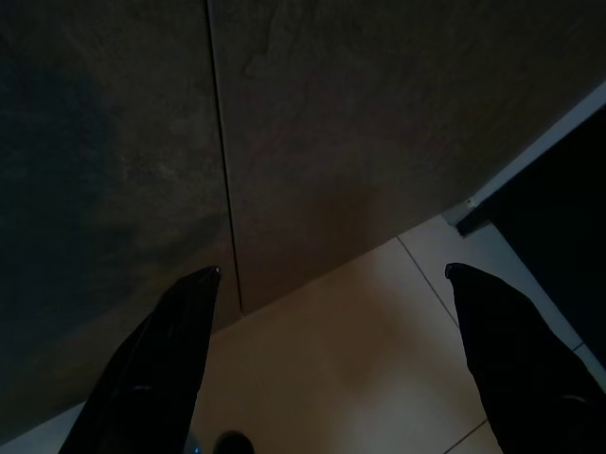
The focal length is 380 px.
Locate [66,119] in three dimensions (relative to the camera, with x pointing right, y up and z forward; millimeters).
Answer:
(-91, 38, 146)

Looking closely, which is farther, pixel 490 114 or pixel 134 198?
pixel 490 114

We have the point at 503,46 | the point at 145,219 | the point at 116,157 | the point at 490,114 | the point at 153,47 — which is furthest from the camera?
the point at 490,114

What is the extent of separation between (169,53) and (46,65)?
0.134 feet

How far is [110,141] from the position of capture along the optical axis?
0.167 metres

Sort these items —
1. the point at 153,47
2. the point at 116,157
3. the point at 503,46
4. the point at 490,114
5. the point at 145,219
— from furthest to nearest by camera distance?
1. the point at 490,114
2. the point at 503,46
3. the point at 145,219
4. the point at 116,157
5. the point at 153,47

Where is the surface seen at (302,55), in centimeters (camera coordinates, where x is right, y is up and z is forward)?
(-0.1, 7.9, 18.5)

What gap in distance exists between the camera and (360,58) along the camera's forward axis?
21.0 cm

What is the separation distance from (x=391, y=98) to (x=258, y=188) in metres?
0.113

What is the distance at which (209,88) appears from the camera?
0.563ft

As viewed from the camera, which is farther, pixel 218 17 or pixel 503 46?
pixel 503 46

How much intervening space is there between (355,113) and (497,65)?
142 millimetres

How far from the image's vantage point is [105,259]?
0.814ft

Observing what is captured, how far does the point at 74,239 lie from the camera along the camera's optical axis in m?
0.214

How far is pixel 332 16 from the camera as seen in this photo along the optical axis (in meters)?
0.174

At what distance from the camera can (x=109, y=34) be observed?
126mm

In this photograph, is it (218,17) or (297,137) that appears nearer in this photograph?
(218,17)

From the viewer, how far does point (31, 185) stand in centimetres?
16.4

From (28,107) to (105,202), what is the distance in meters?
0.075

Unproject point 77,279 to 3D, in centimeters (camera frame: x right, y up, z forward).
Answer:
(-15.1, -4.0, 25.1)

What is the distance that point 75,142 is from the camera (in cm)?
15.7

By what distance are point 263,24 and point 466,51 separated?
171 mm

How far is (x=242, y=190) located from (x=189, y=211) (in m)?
0.039
